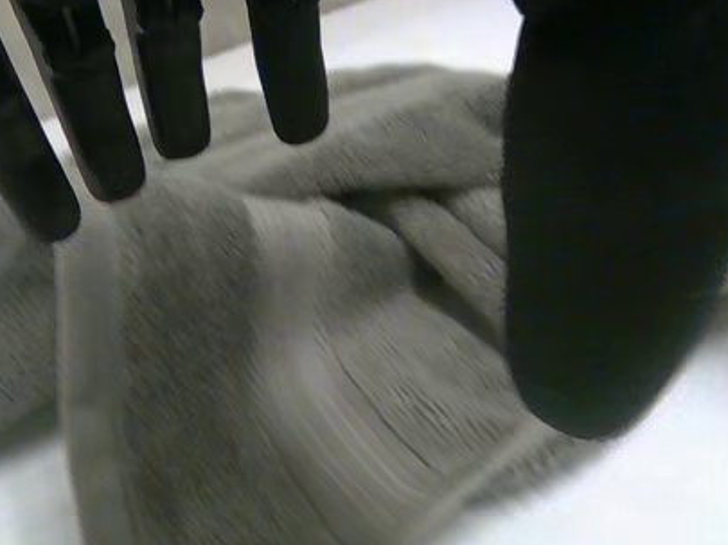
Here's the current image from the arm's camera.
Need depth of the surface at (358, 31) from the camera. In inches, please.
Approximately 30.0in.

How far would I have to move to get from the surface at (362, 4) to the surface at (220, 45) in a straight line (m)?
That's roughly 0.177m.

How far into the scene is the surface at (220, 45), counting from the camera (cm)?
That's 79.9cm.

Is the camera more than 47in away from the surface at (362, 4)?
nope

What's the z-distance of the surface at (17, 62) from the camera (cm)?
Estimated at 69.5cm.

